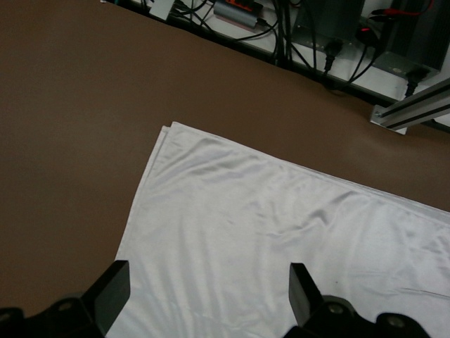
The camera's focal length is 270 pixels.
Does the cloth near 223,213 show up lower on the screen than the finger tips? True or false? false
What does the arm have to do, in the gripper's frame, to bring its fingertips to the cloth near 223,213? right by 0.003 m / down by 0.054 m / forward by 0.384 m
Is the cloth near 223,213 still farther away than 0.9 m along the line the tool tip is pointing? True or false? false
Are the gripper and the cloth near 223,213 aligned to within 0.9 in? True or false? false
